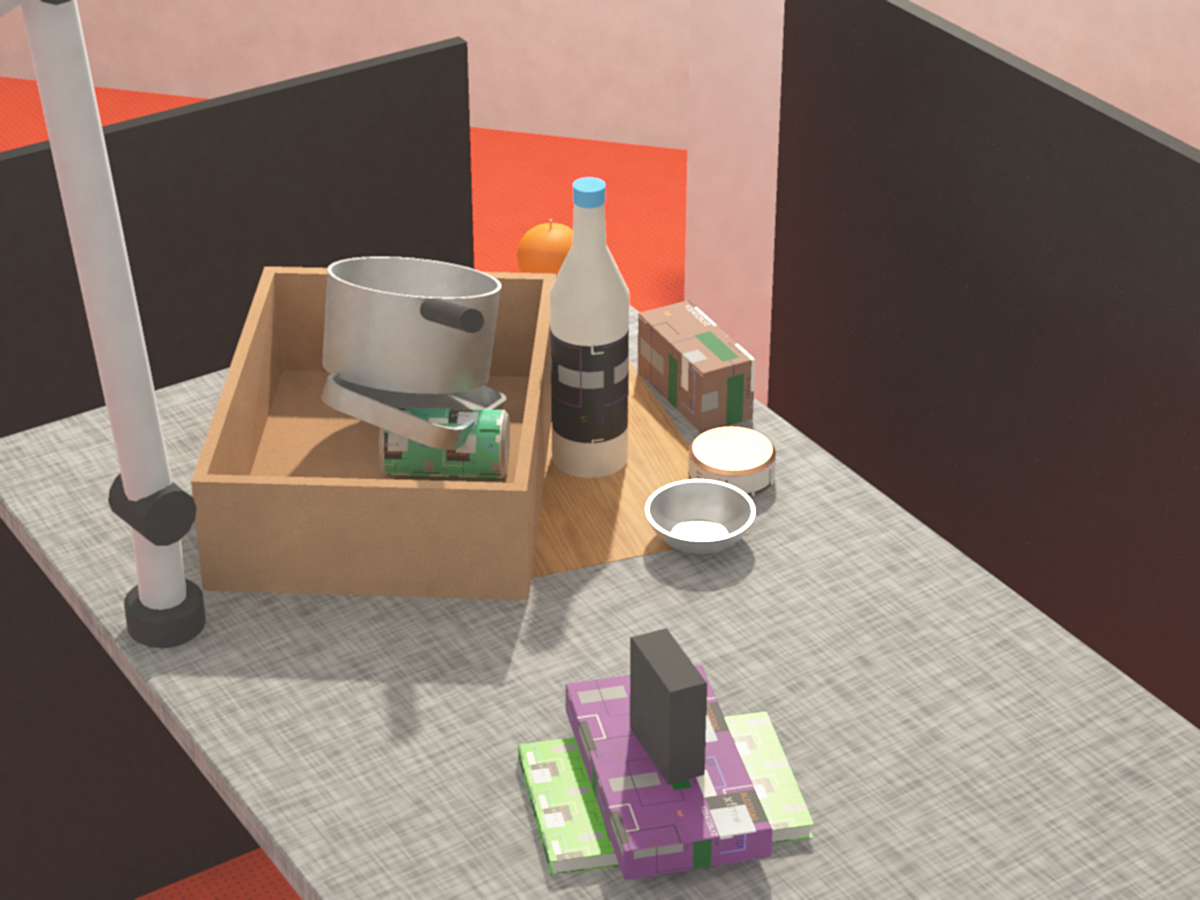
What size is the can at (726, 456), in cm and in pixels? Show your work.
Physical span ≈ 8.6 cm
Edge pixels: (690, 445), (774, 471)
Span in the image = √((774 − 690)² + (471 − 445)²) = 88 px
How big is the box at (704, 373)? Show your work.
Physical span ≈ 16.0 cm
Edge pixels: (641, 313), (751, 418)
Span in the image = √((751 − 641)² + (418 − 313)²) = 152 px
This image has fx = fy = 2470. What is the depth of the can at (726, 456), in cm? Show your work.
Distance from the camera = focal length × physical span / span in the image = 2470 × 8.6 / 88 = 241.4 cm
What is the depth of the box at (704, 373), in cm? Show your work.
Distance from the camera = focal length × physical span / span in the image = 2470 × 16.0 / 152 = 260.0 cm
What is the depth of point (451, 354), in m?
2.367
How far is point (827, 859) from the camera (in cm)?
196.2
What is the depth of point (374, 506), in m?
2.206
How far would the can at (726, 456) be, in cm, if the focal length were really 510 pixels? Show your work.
Distance from the camera = focal length × physical span / span in the image = 510 × 8.6 / 88 = 49.8 cm
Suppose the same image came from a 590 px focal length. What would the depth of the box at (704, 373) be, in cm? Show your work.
Distance from the camera = focal length × physical span / span in the image = 590 × 16.0 / 152 = 62.1 cm
